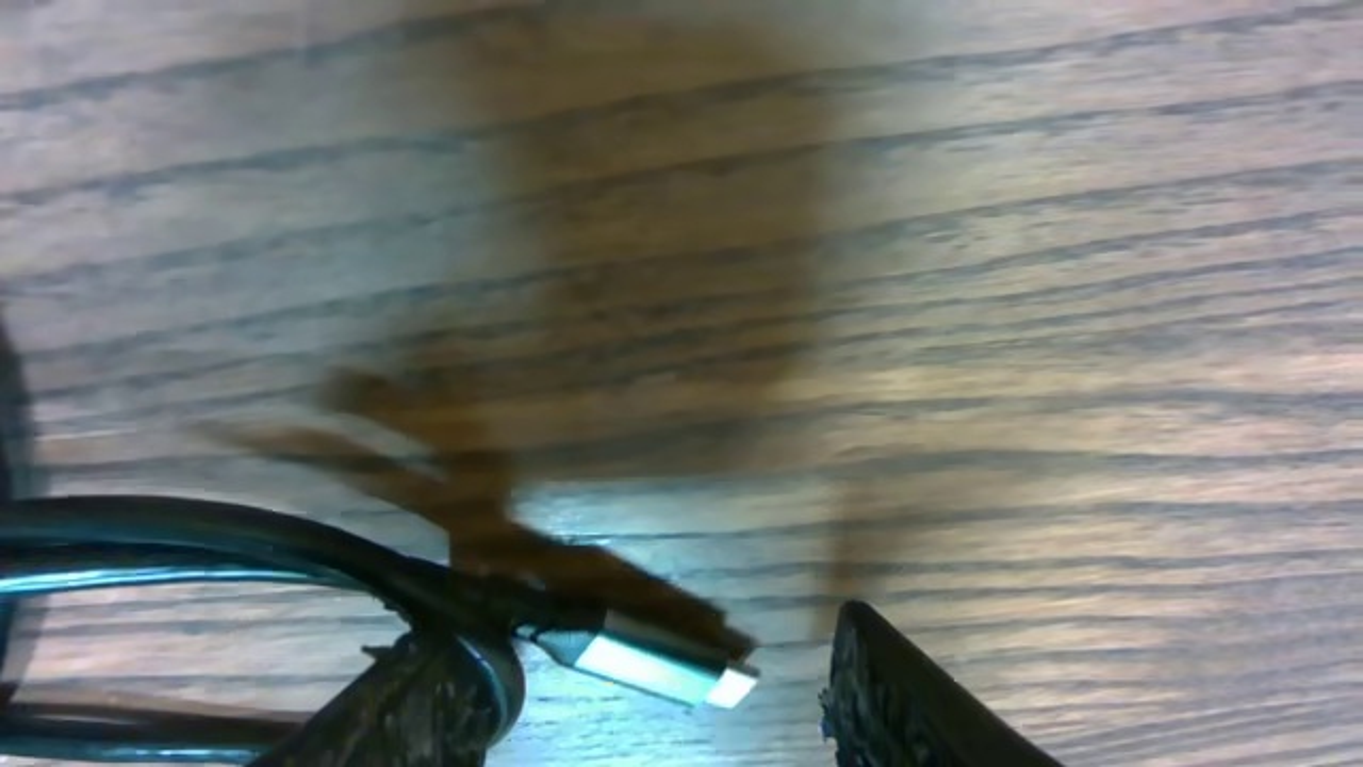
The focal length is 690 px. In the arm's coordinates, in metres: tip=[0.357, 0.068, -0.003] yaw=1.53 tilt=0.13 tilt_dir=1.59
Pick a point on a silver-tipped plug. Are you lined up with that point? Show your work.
Silver-tipped plug: at (654, 659)
Spot straight below the gripper: (673, 625)
Gap right in the picture ≈ -0.003 m
Gap up in the picture ≈ -0.004 m
Picture right, in the arm's axes = (cos(yaw), sin(yaw)) = (cos(1.53), sin(1.53)) = (0.041, 0.999)
Picture up, in the arm's axes = (-sin(yaw), cos(yaw)) = (-0.999, 0.041)
Move = gap right × picture right + gap up × picture up = -0.003 × (0.041, 0.999) + (-0.004) × (-0.999, 0.041) = (0.004, -0.003) m
Goal = tip + move = (0.357, 0.068) + (0.004, -0.003) = (0.361, 0.065) m
Distance to move = √(0.004² + (-0.003)²) = 0.005 m
Lined up (within 0.02 m)? 0.005 < 0.02, so yes
